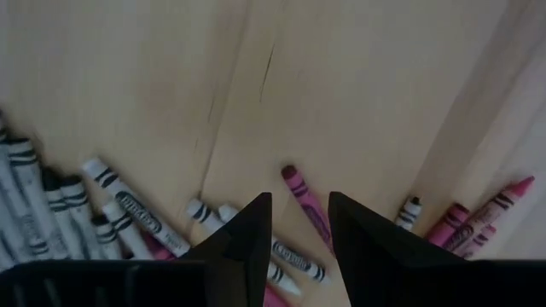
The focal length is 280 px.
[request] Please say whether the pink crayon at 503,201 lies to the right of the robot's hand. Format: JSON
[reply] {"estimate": true}
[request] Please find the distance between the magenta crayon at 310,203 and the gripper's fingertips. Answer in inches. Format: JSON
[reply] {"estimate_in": 1.7}
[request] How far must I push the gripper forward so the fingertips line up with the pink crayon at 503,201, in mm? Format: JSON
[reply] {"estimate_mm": 48}
